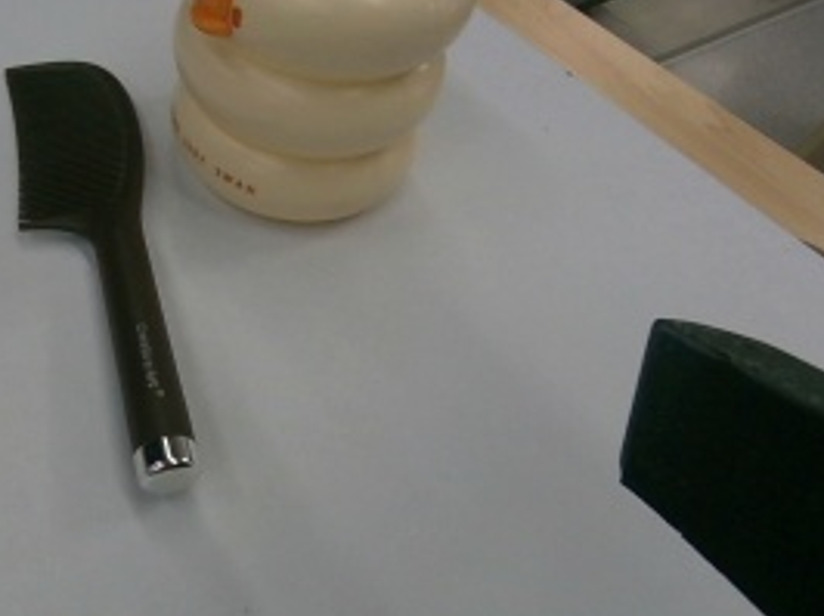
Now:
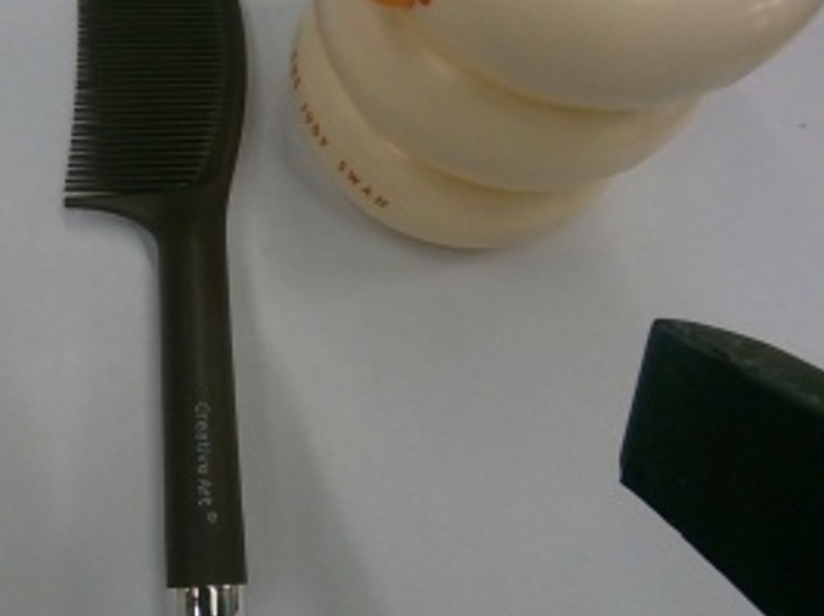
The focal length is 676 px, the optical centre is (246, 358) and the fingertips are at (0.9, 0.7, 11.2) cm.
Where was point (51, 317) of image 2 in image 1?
[17, 306]
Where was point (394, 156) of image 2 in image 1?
[252, 153]
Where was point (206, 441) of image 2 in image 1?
[147, 346]
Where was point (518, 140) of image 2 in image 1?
[329, 113]
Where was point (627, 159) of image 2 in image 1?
[416, 113]
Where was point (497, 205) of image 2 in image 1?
[335, 173]
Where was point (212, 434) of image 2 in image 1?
[152, 343]
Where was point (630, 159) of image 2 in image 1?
[418, 112]
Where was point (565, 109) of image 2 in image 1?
[354, 85]
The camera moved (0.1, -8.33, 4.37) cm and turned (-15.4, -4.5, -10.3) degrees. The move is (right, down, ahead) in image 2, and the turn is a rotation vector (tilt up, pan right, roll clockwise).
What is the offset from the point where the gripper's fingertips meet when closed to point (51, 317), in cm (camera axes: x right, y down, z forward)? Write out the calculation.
Match in image 1: (17, 306)
Lens distortion: small
Corrected for the turn = (17, 306) rotated by (15.4, 4.5, 10.3) degrees = (92, 81)
Parallax in y = 81 - 317 = -236 px
Pixels from centre = 81 - 358 = -277 px
Depth = (focal length * move down - pixels from centre * move ahead) / parallax = (676 * (-8.33) - (-277) * 4.37) / (-236) = (-5631.08 - (-1210.49)) / (-236) = -4420.59 / (-236) = 18.7 cm
Right of the camera = (x - centre x) * depth / focal length = (51 - 246) * 18.7 / 676 = -5.4 cm
Down from the camera = (y - centre y) * depth / focal length = (317 - 358) * 18.7 / 676 = -1.1 cm
From the fingertips = (right, down, depth) - fingertips = (-5.4, -1.1, 18.7) - (0.9, 0.7, 11.2) = (-6.3, -1.8, 7.5) cm
Would the fingertips close on that exact spot? no
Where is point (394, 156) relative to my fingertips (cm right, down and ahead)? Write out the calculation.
Match in image 1: (252, 153)
Lens distortion: small
Corrected for the turn = (252, 153) rotated by (15.4, 4.5, 10.3) degrees = (369, -60)
Parallax in y = -60 - 156 = -216 px
Pixels from centre = -60 - 358 = -418 px
Depth = (focal length * move down - pixels from centre * move ahead) / parallax = (676 * (-8.33) - (-418) * 4.37) / (-216) = (-5631.08 - (-1826.66)) / (-216) = -3804.42 / (-216) = 17.6 cm
Right of the camera = (x - centre x) * depth / focal length = (394 - 246) * 17.6 / 676 = 3.9 cm
Down from the camera = (y - centre y) * depth / focal length = (156 - 358) * 17.6 / 676 = -5.3 cm
From the fingertips = (right, down, depth) - fingertips = (3.9, -5.3, 17.6) - (0.9, 0.7, 11.2) = (3.0, -6.0, 6.4) cm
Would the fingertips close on that exact spot? no
